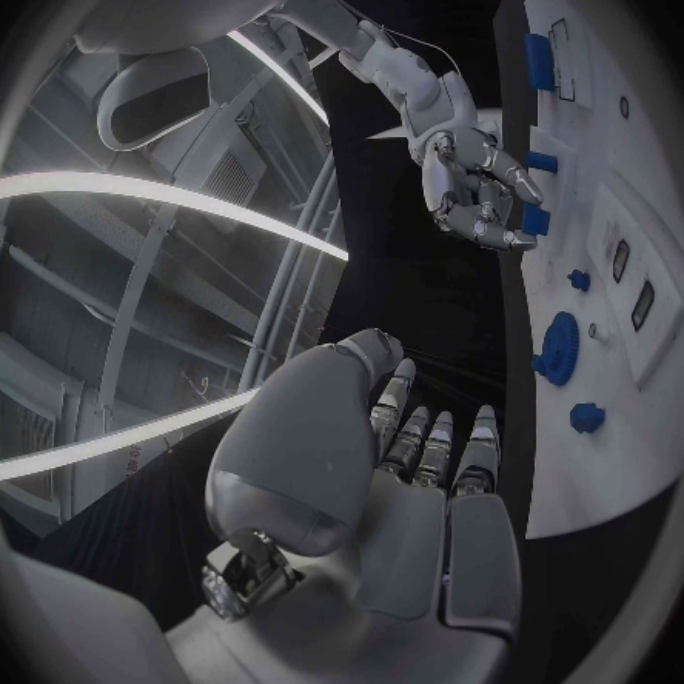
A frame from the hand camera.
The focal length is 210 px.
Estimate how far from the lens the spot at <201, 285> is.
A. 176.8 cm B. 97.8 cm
A. 176.8 cm

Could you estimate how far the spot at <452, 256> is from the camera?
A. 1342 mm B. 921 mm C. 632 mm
A. 1342 mm

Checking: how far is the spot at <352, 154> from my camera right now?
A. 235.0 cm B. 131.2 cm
B. 131.2 cm

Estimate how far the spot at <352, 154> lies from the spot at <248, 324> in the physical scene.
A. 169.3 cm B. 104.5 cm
A. 169.3 cm

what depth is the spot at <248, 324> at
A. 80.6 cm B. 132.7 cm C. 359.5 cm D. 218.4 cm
D. 218.4 cm

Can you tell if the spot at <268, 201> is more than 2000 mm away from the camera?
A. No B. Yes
B. Yes

